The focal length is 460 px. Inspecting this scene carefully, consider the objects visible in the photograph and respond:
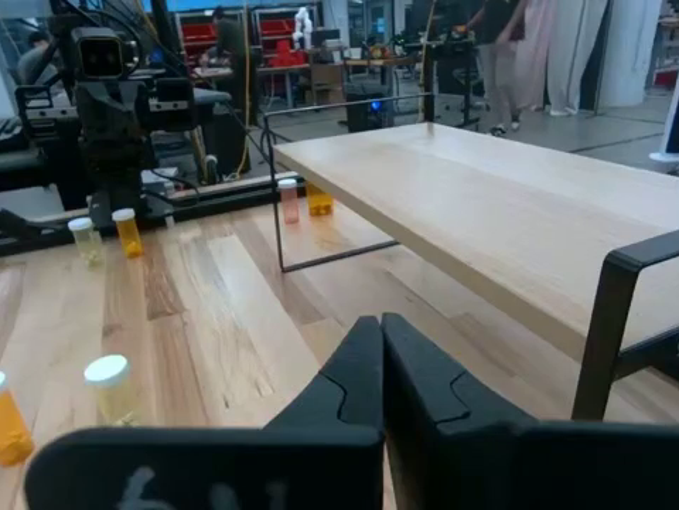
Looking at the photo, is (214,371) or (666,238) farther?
(214,371)

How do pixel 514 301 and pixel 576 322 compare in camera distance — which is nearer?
pixel 576 322

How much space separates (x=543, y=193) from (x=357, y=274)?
0.265 meters

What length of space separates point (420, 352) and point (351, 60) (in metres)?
4.019

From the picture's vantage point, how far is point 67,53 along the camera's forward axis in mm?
530

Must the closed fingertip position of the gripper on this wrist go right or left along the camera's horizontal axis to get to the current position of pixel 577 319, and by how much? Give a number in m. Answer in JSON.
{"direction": "right", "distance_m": 0.077}

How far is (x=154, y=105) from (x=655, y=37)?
17.036 feet

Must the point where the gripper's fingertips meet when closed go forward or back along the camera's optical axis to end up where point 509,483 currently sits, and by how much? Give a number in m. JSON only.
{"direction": "back", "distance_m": 0.068}

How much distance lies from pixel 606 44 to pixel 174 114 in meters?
4.799

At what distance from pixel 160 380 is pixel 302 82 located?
3.752 meters

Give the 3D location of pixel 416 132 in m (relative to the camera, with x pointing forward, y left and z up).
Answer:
(0.482, -0.081, 0.128)

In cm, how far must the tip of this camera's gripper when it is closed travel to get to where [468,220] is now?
16.4

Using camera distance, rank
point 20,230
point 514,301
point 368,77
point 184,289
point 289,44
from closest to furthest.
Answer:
point 514,301 < point 184,289 < point 20,230 < point 289,44 < point 368,77

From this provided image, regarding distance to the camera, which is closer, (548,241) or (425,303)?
(548,241)

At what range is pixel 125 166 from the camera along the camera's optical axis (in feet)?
2.186

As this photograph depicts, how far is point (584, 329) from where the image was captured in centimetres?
16.0

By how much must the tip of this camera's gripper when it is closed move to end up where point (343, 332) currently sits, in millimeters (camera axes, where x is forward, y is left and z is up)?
(313, 5, -52)

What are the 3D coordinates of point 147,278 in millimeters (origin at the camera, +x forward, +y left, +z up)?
(545, 230, -28)

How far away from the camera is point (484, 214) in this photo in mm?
263

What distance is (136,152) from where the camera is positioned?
0.660 meters

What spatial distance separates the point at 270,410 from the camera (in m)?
0.337

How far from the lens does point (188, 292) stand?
1.660 ft

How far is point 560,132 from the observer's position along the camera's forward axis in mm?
4168

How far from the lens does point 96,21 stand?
21.38 inches

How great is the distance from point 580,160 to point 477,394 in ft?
1.106

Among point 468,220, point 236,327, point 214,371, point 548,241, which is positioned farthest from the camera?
point 236,327

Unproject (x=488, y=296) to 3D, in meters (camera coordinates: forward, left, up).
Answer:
(0.200, -0.065, -0.018)
